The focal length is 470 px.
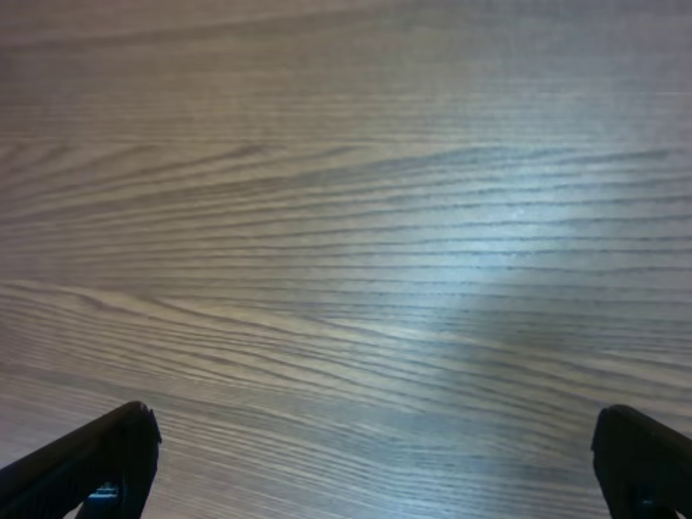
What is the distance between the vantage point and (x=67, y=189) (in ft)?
1.339

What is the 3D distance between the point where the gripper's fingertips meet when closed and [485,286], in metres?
0.212

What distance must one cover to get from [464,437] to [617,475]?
222 millimetres

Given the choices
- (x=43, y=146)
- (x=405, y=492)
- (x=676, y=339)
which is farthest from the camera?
(x=43, y=146)

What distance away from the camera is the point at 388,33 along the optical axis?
31.4cm

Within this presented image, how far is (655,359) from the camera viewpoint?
0.256 meters

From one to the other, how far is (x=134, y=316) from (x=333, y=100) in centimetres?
23.0

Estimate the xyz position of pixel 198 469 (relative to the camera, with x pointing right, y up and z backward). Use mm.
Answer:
(-110, -158, -358)

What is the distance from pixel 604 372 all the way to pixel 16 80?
0.526 meters

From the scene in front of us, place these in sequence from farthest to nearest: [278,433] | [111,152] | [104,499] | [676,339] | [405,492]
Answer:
[111,152] > [278,433] > [405,492] > [676,339] > [104,499]

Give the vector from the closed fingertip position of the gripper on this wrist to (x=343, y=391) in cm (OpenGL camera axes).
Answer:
(-0.7, -5.6, -22.5)

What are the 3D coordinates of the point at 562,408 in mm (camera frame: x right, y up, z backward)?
(130, -90, -272)

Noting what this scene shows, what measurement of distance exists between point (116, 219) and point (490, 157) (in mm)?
297

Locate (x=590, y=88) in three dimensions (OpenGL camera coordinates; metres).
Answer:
(0.147, 0.103, -0.270)

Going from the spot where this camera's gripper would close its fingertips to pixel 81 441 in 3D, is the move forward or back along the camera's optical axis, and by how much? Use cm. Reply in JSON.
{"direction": "back", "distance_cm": 1.9}

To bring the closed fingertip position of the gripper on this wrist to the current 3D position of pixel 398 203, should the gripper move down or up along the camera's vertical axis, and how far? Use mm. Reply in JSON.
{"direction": "up", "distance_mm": 71}

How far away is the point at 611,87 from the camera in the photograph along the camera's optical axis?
0.873 feet

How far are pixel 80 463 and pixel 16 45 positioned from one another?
0.492 m

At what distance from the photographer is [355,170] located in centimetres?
32.0

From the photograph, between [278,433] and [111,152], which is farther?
[111,152]

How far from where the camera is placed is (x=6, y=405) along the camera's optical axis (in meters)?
0.426

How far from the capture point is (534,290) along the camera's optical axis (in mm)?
279

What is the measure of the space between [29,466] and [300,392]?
0.271 m

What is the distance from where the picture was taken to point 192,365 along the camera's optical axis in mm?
362

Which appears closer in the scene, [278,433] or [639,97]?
[639,97]

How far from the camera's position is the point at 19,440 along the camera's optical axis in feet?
1.379
